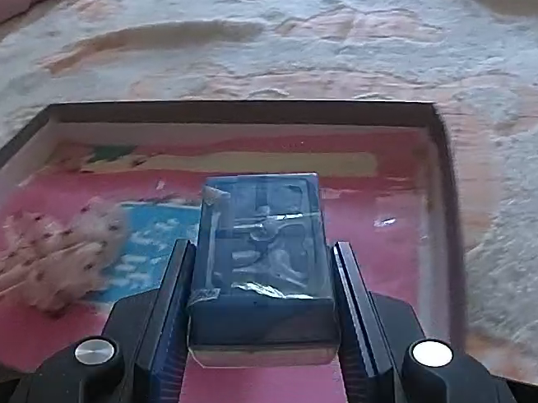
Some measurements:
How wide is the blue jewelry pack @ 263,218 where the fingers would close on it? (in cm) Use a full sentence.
The true width of the blue jewelry pack @ 263,218 is 2.8 cm.
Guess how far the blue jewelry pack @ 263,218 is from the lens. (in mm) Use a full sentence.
The estimated depth of the blue jewelry pack @ 263,218 from the camera is 113 mm.
